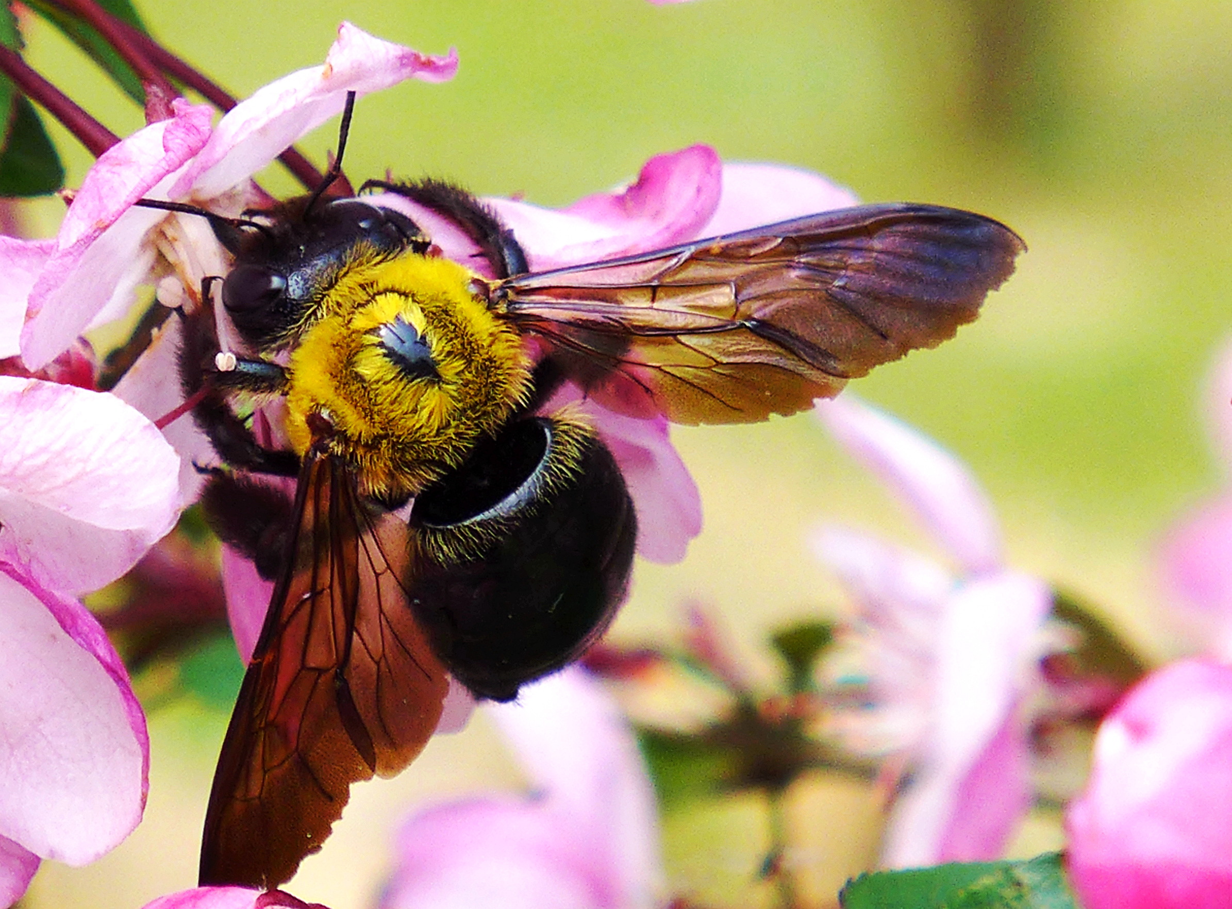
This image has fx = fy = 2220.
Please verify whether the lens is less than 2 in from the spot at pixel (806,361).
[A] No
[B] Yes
A
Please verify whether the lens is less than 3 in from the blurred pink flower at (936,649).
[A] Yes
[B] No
B
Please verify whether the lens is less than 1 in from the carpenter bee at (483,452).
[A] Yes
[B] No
B
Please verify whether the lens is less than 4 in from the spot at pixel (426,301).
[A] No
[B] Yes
B
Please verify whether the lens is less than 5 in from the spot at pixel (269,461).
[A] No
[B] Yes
B
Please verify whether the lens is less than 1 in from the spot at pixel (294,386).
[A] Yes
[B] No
B
